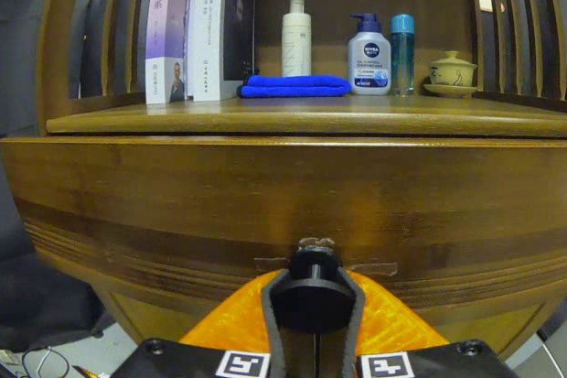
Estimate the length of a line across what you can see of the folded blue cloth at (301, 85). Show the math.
Physical size ≈ 13.5 cm
Endpoints: (240, 87), (349, 85)
Size in pixels = √((349 − 240)² + (87 − 85)²) = 109 px
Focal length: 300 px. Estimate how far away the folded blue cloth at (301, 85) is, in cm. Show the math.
Depth = focal length × physical size ÷ size in pixels = 300 × 13.5 ÷ 109 = 37.2 cm
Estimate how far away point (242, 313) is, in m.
0.098
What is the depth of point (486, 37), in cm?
43.9
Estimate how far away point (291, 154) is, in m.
0.138
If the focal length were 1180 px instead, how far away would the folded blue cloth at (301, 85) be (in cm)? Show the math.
Depth = focal length × physical size ÷ size in pixels = 1180 × 13.5 ÷ 109 = 146.1 cm
